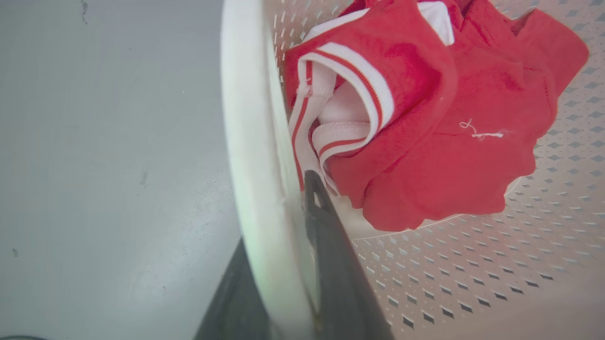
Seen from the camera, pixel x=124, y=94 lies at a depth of 14.8 in.
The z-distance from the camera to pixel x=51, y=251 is 14.7 in.
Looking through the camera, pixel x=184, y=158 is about 15.4 in away.
